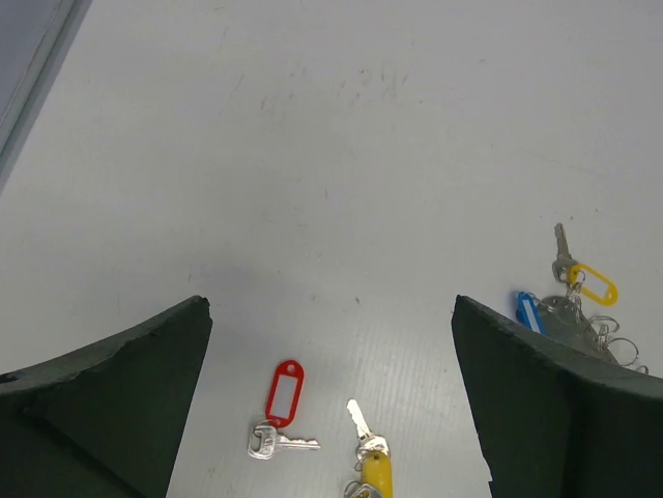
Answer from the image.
> Suppose the picture is reflected across a vertical line. Would the blue-tagged key @ [528, 316] then sit to the left or right of the key blade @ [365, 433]?
left
> In the horizontal range covered by the red-tagged key @ [288, 376] and the blue-tagged key @ [528, 316], is the blue-tagged key @ [528, 316] at the right or left end?
right
> In a list sorted by decreasing x-coordinate, would an object exactly at the image centre come after or before the yellow tag @ [597, 287]?
after
> Which way should the camera pan to push the yellow tag @ [597, 287] further from the centre of the view, left or right?
left
> In a Cartesian frame with y pointing up over the image, would subtracting the y of the yellow tag @ [597, 287] from the y of the key blade give a negative or positive number?
negative
